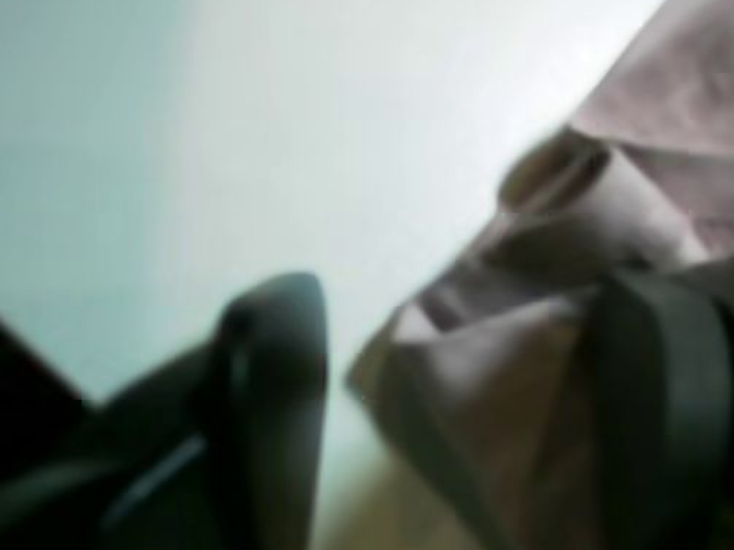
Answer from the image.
**Work out whether pixel (95, 269) or pixel (709, 0) is the more distant one.**
pixel (709, 0)

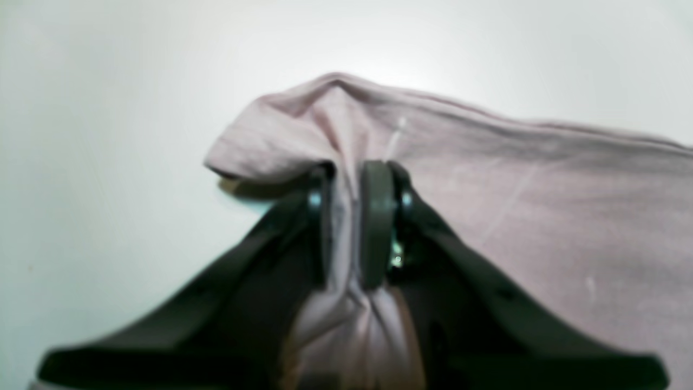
**Work out whether pixel (653, 202) or pixel (31, 44) is the more distant one.**
pixel (31, 44)

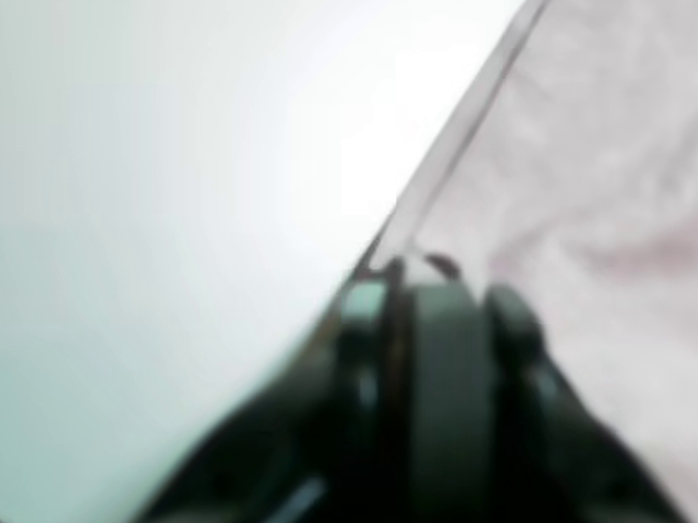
**Work out whether pixel (6, 192) or pixel (312, 460) is the more distant one.**
pixel (6, 192)

